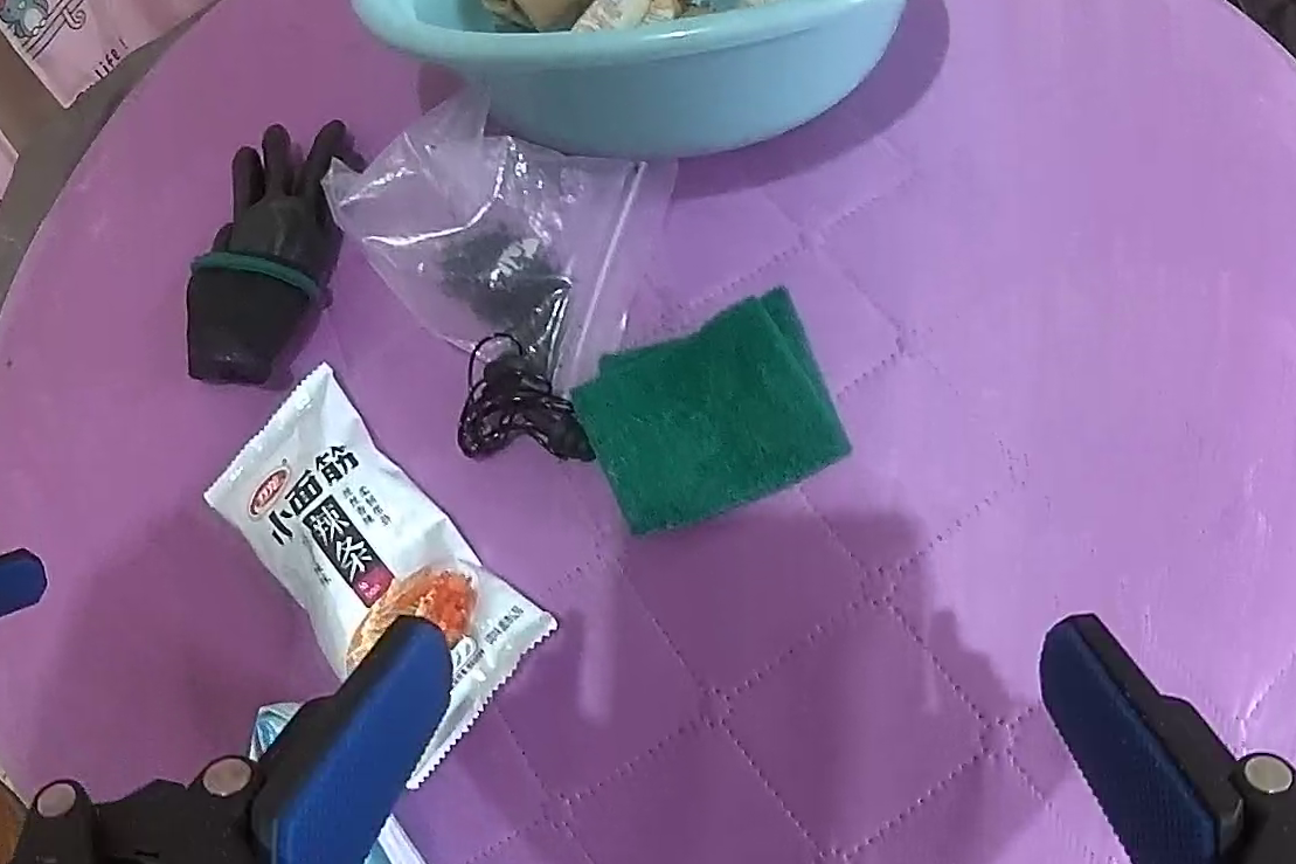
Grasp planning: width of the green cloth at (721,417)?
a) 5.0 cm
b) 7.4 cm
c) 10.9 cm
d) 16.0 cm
b
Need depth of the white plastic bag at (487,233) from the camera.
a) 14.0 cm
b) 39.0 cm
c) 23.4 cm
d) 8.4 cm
c
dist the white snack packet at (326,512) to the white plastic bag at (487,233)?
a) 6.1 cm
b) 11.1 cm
b
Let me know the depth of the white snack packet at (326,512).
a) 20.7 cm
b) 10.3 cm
a
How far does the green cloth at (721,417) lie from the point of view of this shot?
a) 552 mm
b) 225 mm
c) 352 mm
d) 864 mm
b
